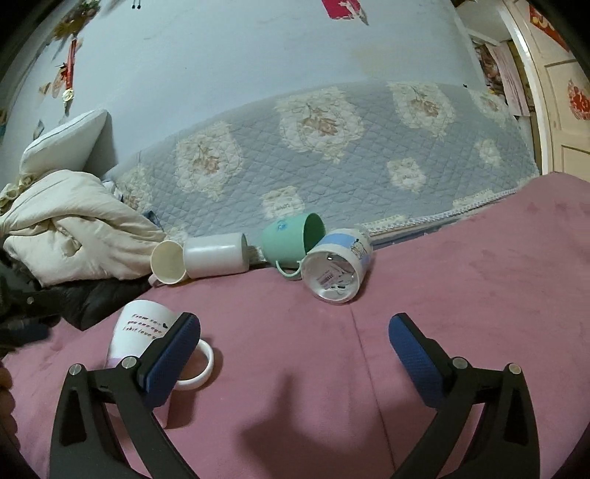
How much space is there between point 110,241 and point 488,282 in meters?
0.60

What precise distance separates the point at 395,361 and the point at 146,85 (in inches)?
36.94

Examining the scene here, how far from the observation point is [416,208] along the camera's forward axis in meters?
0.43

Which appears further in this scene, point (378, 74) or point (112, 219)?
point (378, 74)

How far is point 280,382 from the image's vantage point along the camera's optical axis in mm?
178

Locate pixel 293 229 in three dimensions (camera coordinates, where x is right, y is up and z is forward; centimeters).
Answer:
(-0.3, 3.0, 34.4)

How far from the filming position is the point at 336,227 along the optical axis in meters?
0.46

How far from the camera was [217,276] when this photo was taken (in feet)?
1.30

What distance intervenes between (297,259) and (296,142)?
289 mm

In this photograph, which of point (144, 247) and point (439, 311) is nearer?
point (439, 311)

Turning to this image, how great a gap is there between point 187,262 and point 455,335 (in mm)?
401

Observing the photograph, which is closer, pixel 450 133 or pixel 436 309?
pixel 436 309

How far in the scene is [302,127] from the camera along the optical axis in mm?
468

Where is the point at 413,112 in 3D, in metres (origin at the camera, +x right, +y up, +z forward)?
(0.297, 0.341, 0.434)

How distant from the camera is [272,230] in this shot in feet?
1.21

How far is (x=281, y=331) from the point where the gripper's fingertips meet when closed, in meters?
0.13

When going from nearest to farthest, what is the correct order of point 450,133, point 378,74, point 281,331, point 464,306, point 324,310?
point 464,306, point 281,331, point 324,310, point 450,133, point 378,74

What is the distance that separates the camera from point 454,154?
0.43 m

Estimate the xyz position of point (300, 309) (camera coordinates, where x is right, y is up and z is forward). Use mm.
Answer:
(7, -76, 279)

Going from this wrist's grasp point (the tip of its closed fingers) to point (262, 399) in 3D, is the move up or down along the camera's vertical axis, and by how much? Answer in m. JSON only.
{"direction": "down", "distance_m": 0.093}

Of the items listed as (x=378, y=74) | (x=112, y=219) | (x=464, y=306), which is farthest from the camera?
(x=378, y=74)

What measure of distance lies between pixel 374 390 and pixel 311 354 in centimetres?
7.3

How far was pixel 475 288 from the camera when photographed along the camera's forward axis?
0.633ft

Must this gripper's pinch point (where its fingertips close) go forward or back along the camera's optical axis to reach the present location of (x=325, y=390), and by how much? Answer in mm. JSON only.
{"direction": "forward", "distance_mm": 36}

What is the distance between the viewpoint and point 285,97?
46.1 cm

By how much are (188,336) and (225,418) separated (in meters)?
0.12

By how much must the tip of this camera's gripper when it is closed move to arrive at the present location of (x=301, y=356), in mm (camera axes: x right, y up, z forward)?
(5, -69, 77)
